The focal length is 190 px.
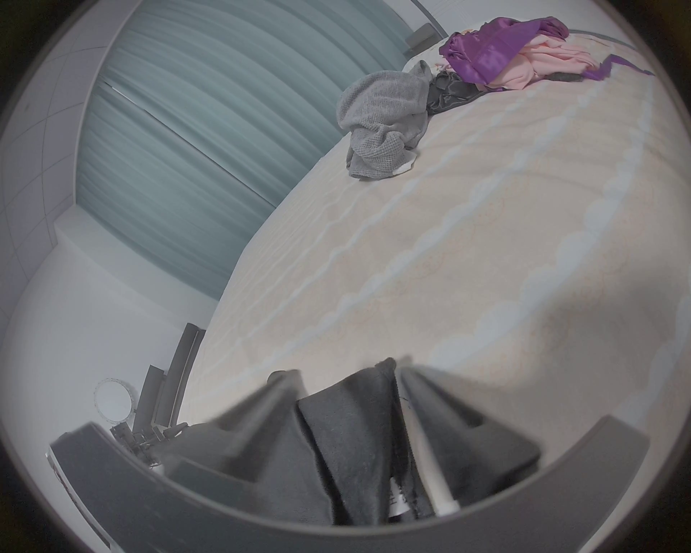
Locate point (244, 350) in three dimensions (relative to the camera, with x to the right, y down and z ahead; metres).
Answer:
(-0.167, 0.123, 0.276)

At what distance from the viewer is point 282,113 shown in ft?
3.210

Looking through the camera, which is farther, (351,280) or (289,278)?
(289,278)

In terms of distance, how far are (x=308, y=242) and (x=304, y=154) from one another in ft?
4.082

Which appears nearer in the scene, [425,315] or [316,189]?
[425,315]

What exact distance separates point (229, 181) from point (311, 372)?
166.8 cm

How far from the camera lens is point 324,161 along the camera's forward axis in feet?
2.566

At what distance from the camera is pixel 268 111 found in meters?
0.951

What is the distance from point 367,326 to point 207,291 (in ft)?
8.975

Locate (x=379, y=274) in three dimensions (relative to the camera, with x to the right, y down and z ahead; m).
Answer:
(0.028, -0.002, 0.150)

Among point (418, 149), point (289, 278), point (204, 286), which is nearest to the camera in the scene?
point (418, 149)

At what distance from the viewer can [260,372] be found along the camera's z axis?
205 mm

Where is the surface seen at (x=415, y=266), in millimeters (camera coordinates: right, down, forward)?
(50, -8, 128)

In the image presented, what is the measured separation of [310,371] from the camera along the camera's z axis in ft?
0.484

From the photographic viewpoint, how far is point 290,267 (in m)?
0.307

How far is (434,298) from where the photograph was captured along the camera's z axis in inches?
4.18

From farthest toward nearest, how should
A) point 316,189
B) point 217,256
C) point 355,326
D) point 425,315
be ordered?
point 217,256, point 316,189, point 355,326, point 425,315

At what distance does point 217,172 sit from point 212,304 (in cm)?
171.8

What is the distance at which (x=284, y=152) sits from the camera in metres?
1.169

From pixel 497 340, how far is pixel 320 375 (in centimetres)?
12.4

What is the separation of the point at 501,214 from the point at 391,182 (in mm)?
149

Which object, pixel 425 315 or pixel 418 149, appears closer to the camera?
pixel 425 315

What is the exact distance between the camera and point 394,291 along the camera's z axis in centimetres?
13.1
